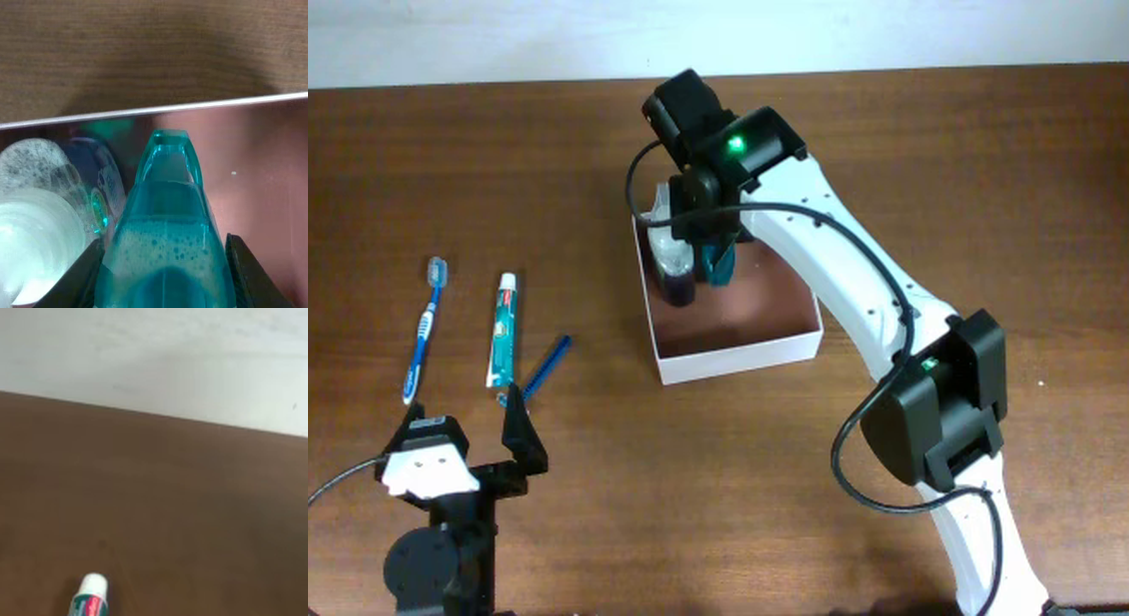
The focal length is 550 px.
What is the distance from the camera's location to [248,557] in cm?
41.8

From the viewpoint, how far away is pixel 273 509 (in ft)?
1.602

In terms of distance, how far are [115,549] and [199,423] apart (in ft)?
0.879

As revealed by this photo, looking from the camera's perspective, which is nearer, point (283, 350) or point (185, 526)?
point (185, 526)

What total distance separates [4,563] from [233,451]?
291 mm

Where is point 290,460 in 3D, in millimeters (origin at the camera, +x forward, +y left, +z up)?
(581, -140, 1)

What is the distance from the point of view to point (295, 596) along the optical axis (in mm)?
386

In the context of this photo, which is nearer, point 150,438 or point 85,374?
point 150,438

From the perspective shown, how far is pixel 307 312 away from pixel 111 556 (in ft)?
1.115

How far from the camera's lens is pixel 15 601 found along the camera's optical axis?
1.099 ft

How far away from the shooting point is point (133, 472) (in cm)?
50.7

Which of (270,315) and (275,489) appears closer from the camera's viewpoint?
(275,489)

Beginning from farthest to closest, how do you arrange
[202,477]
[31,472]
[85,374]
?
[85,374] → [202,477] → [31,472]

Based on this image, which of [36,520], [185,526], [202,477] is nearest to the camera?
[36,520]

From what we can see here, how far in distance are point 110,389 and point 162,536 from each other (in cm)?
24.7

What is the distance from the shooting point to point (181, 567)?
39.2 cm

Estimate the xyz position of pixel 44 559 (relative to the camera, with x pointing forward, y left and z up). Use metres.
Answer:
(0.376, 0.077, -0.068)

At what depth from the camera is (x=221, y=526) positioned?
0.450m

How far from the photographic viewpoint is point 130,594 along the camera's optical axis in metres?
0.359

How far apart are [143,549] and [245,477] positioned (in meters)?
0.165

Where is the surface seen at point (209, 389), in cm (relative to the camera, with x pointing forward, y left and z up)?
(61.7, -6.0, 8.0)

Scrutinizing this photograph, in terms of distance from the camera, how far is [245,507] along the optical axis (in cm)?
48.0

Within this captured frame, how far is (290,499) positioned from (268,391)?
0.155 meters
